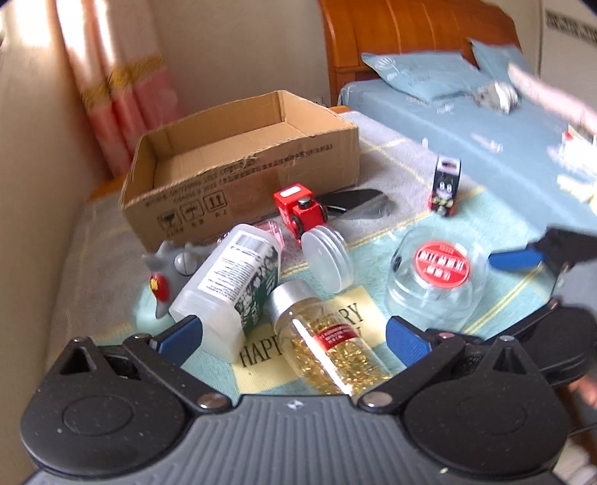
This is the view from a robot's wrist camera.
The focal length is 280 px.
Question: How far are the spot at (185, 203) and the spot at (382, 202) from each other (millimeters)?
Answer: ~198 millimeters

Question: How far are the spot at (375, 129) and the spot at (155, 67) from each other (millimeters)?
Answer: ~760 millimeters

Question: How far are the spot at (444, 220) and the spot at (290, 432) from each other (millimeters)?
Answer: ~279 millimeters

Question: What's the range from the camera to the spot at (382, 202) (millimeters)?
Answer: 287 millimeters or so.

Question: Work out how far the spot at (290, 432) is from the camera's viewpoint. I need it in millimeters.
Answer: Approximately 49 millimeters.

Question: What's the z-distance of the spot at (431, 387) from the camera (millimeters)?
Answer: It's about 59 millimeters away.

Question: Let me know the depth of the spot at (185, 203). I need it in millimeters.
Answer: 247 millimeters or so.

